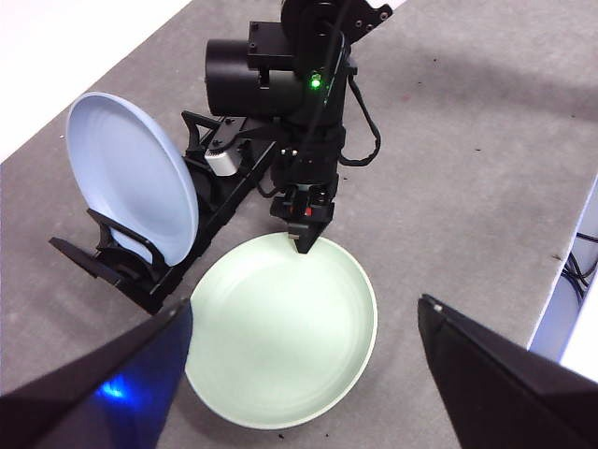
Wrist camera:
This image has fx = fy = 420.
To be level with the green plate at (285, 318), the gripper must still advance 0.27 meters.
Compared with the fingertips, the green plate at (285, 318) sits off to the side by 0.02 meters left.
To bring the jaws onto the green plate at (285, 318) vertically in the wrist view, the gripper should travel 0.18 meters down.
